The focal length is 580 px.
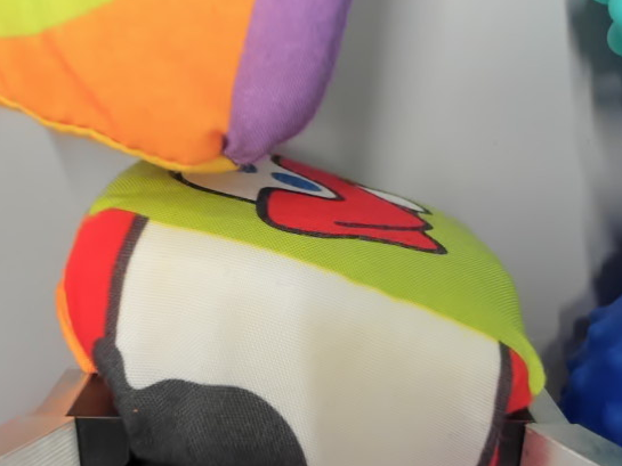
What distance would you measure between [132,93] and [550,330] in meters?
0.136

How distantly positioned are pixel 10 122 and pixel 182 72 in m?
0.097

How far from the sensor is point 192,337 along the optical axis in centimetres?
8.2

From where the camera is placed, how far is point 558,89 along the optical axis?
0.483 ft

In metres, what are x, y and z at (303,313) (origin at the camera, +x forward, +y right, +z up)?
(0.083, -0.001, -0.012)

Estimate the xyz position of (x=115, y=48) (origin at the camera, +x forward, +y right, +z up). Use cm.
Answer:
(7.3, -2.5, 2.3)

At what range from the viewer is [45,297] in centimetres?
16.3

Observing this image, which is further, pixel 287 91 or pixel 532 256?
pixel 532 256

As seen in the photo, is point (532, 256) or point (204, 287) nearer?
point (204, 287)

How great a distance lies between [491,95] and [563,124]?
0.020m

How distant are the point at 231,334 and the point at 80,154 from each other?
0.092 metres

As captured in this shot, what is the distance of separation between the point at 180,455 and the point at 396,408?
32 mm

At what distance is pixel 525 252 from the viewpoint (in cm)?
15.9

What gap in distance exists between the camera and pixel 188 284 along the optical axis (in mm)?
82

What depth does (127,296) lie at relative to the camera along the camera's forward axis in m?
0.082

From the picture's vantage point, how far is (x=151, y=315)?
0.268ft

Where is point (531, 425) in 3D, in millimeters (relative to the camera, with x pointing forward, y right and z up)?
(96, 36, -32)

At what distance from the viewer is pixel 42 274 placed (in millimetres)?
161

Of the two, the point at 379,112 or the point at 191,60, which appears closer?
the point at 191,60

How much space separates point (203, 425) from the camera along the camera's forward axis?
0.082 meters
